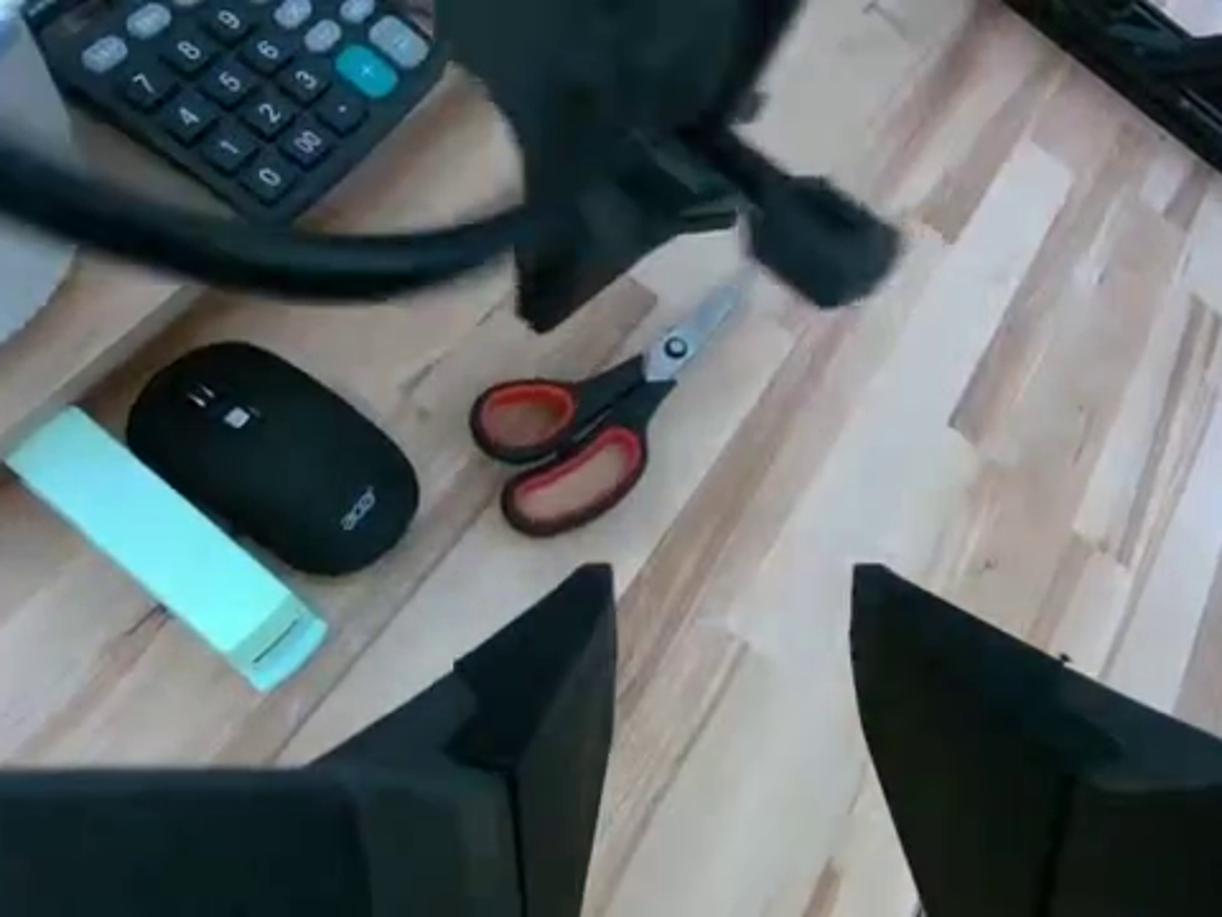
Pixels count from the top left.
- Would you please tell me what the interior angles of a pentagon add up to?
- The interior angles of a pentagon add up to 540 degrees.
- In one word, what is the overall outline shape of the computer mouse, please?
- Oval
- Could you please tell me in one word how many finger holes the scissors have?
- Two
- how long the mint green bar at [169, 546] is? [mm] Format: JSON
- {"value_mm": 127}
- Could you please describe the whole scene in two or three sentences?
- A wooden surface with a striped grain holds a black mouse, a pair of scissors, a mint green bar-shaped object and a dark calculator. Black gripper parts and a dark cable are visible in the foreground, and part of a white object shows at the left edge.
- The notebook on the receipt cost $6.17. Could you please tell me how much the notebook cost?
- It cost $6.17.
